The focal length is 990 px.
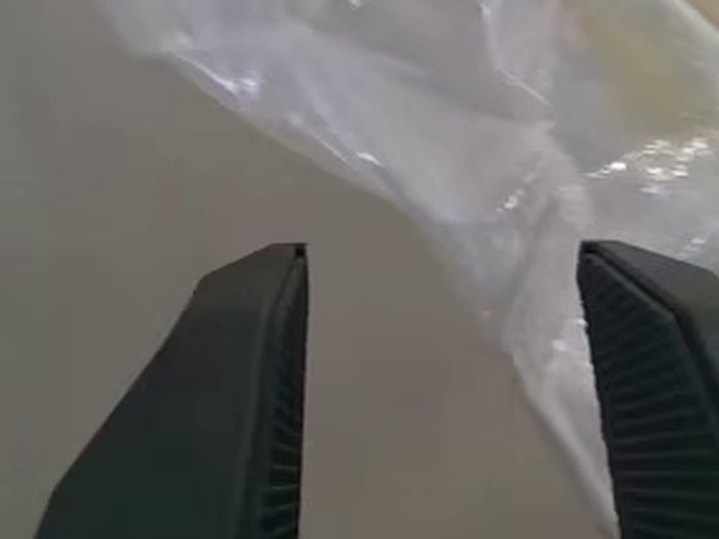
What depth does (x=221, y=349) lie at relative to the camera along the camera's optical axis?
75 millimetres

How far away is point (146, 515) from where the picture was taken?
63mm

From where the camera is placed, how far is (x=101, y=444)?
68 mm

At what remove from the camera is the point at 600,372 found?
3.69 inches

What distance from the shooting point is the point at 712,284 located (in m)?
0.084

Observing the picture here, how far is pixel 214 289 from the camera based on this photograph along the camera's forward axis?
0.083 metres

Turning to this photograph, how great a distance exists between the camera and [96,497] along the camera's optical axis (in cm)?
6.5

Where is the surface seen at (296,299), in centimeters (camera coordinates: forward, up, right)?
(8.5, -0.3, -0.5)

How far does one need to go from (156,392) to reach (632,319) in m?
0.039

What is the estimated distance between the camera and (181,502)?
0.207 ft

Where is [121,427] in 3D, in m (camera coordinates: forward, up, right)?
(0.069, -0.011, -0.016)

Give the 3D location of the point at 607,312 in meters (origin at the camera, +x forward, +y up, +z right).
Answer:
(0.091, -0.004, 0.022)

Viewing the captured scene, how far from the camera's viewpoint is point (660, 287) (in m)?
0.083
